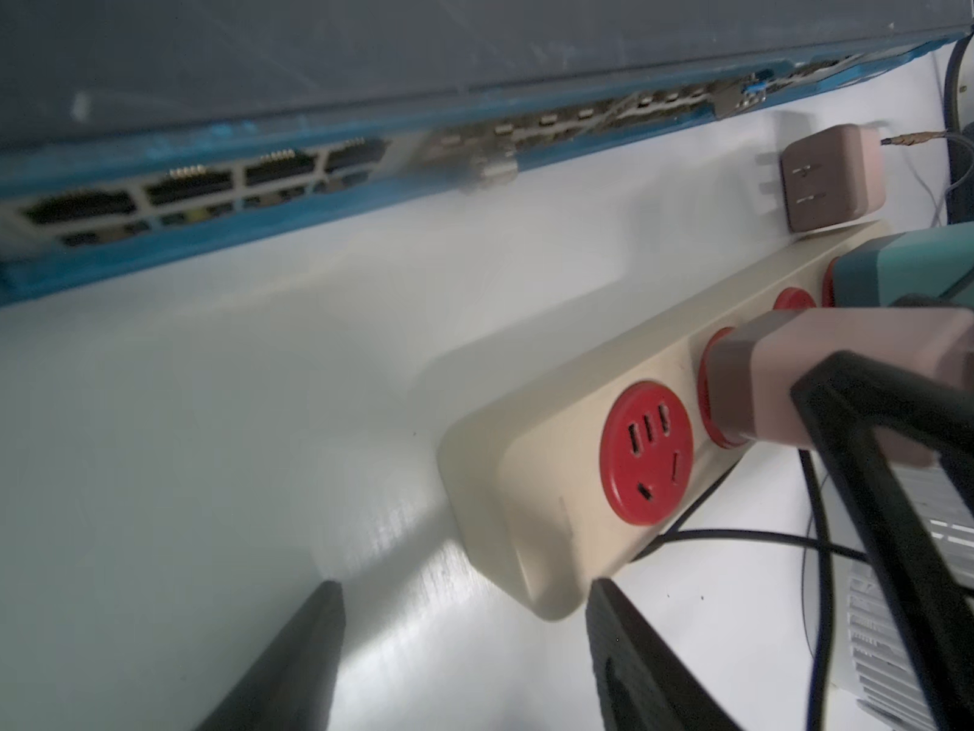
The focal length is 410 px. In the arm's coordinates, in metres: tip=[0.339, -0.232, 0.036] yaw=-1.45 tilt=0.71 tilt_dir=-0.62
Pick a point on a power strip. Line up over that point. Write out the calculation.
Power strip: at (518, 482)
Going straight down, the gripper lands at: (428, 562)
Offset right in the picture ≈ 0.009 m
Offset up in the picture ≈ 0.025 m
Picture right, in the arm's axes = (cos(yaw), sin(yaw)) = (cos(-1.45), sin(-1.45)) = (0.121, -0.993)
Picture up, in the arm's axes = (-sin(yaw), cos(yaw)) = (0.993, 0.121)
Move = offset right × picture right + offset up × picture up = 0.009 × (0.121, -0.993) + 0.025 × (0.993, 0.121) = (0.026, -0.006) m
Goal = tip + move = (0.339, -0.232) + (0.026, -0.006) = (0.365, -0.238) m
Distance to move = √(0.026² + (-0.006)²) = 0.027 m
Lined up before moving (within 0.02 m)? 0.027 ≥ 0.02, so no
